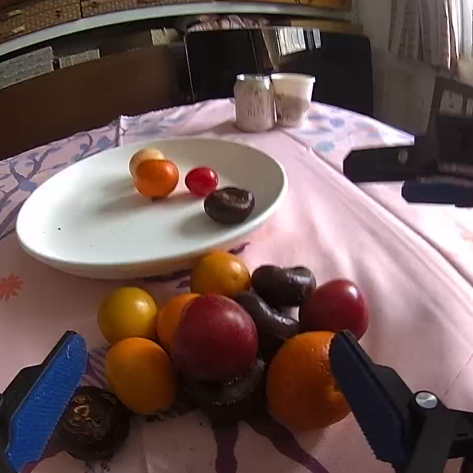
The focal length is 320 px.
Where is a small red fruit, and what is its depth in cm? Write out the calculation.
Pixel: (201, 181)
Opposite edges: (189, 189), (215, 172)
Size in the image = √((215 - 189)² + (189 - 172)²) = 31 px
Physical size ≈ 3.1 cm
Distance = focal length · physical size / size in the image = 320 · 3.1 / 31 = 32.0 cm
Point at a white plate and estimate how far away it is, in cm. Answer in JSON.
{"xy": [89, 239], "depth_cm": 26.6}
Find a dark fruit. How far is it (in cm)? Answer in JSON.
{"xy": [228, 205], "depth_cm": 25.0}
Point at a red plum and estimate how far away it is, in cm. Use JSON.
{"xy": [214, 337], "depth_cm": 12.3}
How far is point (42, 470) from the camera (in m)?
0.118
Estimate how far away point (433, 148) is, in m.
0.096
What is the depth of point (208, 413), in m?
0.136
